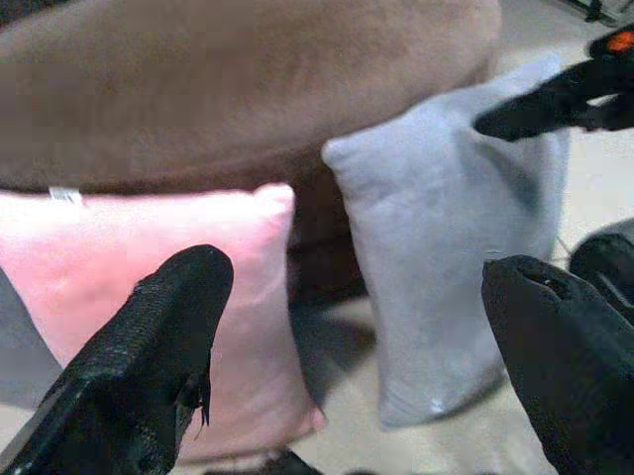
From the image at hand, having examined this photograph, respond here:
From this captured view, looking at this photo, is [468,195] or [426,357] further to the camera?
[426,357]

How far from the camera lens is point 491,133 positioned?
32.1 cm

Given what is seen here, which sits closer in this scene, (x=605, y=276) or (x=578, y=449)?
(x=578, y=449)

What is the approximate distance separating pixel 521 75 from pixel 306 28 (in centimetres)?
20.6

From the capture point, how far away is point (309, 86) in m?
0.353

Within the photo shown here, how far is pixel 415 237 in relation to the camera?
0.336m

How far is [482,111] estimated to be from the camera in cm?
34.0

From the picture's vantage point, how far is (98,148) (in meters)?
0.352

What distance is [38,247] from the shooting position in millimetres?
321

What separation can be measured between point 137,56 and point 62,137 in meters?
0.101

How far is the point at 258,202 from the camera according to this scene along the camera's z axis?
12.37 inches

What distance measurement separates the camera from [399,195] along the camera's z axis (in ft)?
1.053

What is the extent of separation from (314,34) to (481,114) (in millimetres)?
172

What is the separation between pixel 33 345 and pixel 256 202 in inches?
12.90

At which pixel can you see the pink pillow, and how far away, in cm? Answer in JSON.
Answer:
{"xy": [129, 257], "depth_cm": 30.8}

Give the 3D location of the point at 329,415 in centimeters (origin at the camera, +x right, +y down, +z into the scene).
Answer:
(1.2, 24.0, 54.0)

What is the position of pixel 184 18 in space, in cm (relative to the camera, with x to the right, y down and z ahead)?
(-13.8, -22.3, 40.6)

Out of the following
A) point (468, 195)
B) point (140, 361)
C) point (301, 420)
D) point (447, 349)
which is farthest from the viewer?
point (301, 420)
